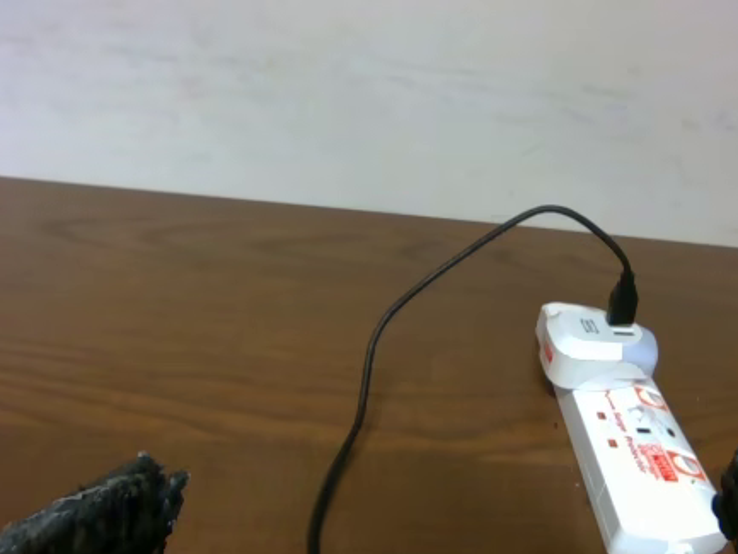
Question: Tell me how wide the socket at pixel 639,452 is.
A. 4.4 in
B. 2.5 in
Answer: B.

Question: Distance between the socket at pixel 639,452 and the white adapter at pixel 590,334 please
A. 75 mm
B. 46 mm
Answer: A.

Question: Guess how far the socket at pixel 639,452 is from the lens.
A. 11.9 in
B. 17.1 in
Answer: A.

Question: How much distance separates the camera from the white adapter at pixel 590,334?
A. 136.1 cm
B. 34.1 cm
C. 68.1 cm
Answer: B.

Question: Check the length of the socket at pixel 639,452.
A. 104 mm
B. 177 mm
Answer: A.

